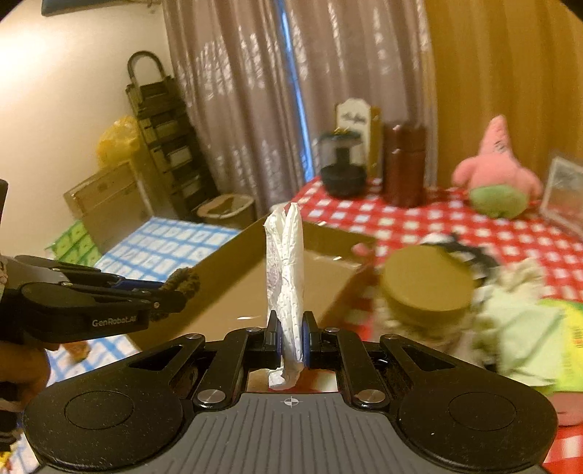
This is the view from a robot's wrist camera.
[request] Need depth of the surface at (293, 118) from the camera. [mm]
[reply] Maybe 1568 mm.
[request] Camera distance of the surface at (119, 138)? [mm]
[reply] Approximately 1436 mm.
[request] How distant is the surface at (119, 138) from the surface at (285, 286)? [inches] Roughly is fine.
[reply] About 74 in.
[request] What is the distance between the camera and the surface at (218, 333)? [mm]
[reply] The camera is 362 mm from the surface at (218, 333).
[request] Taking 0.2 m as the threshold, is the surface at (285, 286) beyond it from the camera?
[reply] No.
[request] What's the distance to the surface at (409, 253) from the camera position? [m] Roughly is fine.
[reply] Maybe 0.24 m.
